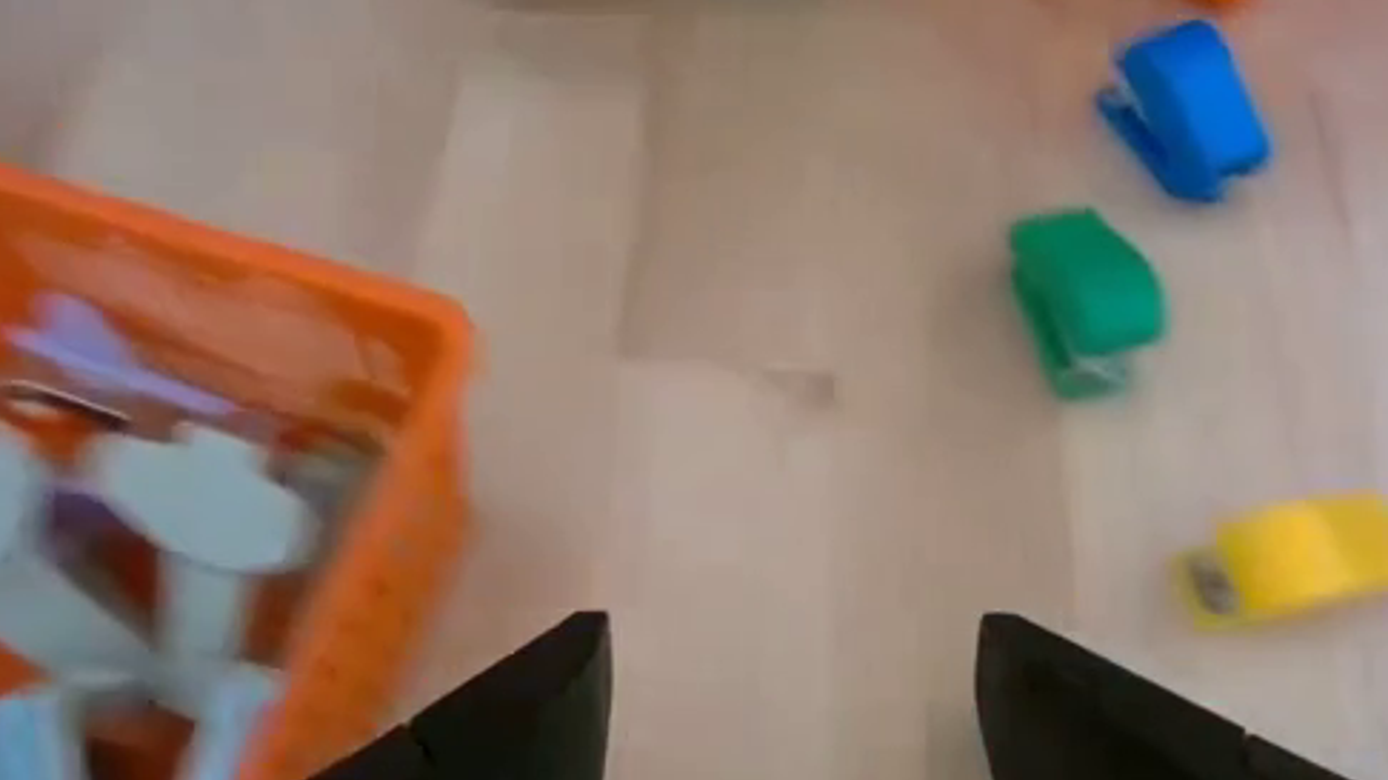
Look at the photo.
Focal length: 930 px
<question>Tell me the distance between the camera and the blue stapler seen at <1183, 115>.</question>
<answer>200mm.</answer>
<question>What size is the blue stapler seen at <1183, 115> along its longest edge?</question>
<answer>37mm.</answer>
